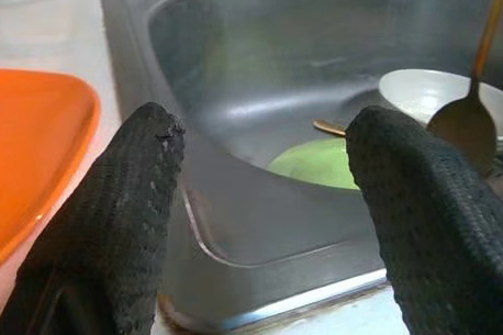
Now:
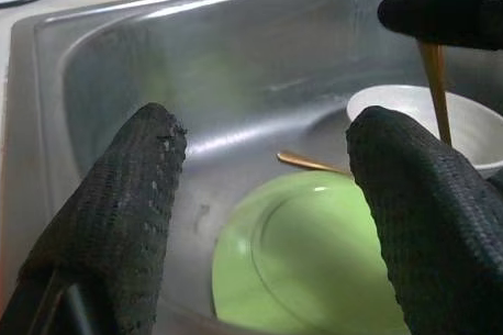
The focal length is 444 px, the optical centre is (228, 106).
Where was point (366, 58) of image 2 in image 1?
[400, 44]
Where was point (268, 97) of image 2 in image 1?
[309, 71]
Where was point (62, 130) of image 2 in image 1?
[154, 65]
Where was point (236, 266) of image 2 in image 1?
hidden
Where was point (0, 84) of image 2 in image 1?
[99, 31]
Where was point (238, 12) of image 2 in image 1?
out of view
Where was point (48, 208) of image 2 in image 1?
hidden
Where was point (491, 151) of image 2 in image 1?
out of view
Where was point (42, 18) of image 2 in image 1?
out of view
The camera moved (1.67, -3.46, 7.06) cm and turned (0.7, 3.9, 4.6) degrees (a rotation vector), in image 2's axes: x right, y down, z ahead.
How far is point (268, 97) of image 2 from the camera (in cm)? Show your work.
In image 1: (309, 71)
Lens distortion: small
With the camera's turn undone = (309, 71) rotated by (-0.7, -3.9, -4.6) degrees = (275, 72)
Shift in y = 72 - 97 = -25 px
Pixels from centre = 72 - 106 = -34 px
Depth = (focal length * move down - pixels from centre * move ahead) / shift = (444 * (-3.46) - (-34) * 7.06) / (-25) = (-1536.24 - (-240.04)) / (-25) = -1296.2 / (-25) = 51.8 cm
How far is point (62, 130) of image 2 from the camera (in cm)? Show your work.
In image 1: (154, 65)
Lens distortion: small
With the camera's turn undone = (154, 65) rotated by (-0.7, -3.9, -4.6) degrees = (120, 77)
Shift in x = 120 - 62 = 58 px
Pixels from centre = 120 - 228 = -108 px
Depth = (focal length * move right - pixels from centre * move ahead) / shift = (444 * 1.67 - (-108) * 7.06) / 58 = (741.48 - (-762.48)) / 58 = 1503.96 / 58 = 25.9 cm
